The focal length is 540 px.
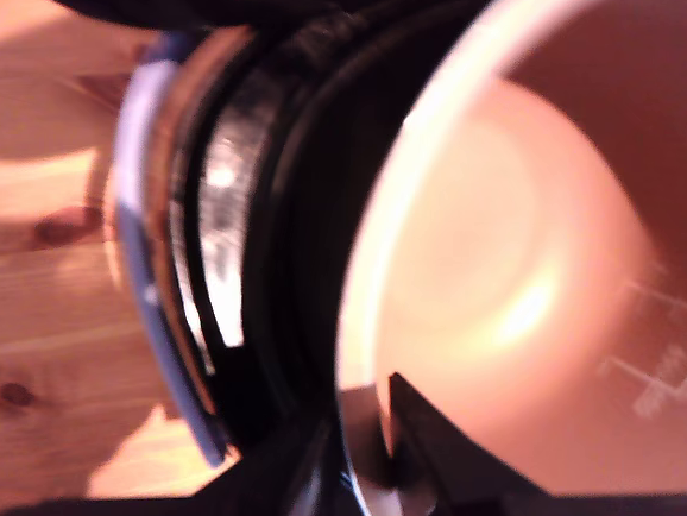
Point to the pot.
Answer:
(516, 257)

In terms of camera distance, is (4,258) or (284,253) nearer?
(284,253)

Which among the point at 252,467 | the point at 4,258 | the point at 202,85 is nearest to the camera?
the point at 252,467

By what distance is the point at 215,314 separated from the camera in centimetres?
15.9

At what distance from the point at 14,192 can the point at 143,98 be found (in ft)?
0.616

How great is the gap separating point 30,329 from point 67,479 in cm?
8.6

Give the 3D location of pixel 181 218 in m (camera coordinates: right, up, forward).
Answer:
(-0.047, 0.011, 0.155)

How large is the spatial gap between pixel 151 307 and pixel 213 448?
1.81 inches

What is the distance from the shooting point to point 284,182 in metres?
0.162

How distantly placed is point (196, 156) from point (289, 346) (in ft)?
0.206

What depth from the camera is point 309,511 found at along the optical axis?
92 mm

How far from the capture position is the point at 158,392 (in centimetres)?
31.3

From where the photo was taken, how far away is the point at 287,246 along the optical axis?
16.4 centimetres

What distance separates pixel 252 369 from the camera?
16.2cm

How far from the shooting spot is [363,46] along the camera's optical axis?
168 mm

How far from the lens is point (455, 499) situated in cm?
7.6

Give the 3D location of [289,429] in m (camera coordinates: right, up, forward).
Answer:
(-0.010, -0.032, 0.101)

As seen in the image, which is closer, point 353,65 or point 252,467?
point 252,467
